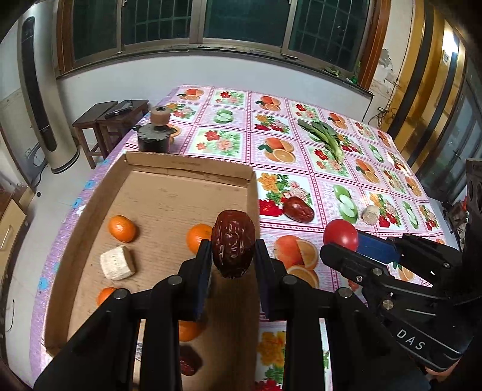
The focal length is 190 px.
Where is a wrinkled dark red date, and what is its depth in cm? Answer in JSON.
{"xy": [233, 242], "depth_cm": 10.8}
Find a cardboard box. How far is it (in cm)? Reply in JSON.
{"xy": [193, 168], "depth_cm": 26.6}
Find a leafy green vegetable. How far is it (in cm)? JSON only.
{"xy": [325, 138], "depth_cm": 41.0}
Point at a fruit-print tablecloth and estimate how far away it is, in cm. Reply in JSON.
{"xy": [226, 141], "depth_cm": 36.5}
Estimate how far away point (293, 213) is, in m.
0.24
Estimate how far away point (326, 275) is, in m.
0.20
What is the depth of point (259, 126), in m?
0.43
